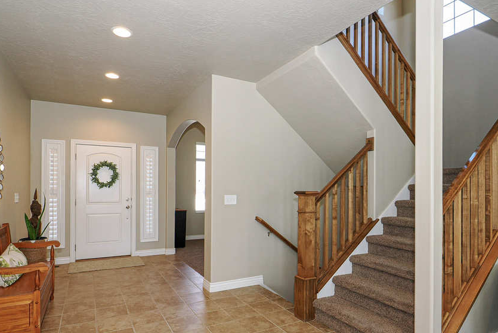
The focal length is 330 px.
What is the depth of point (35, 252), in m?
3.574
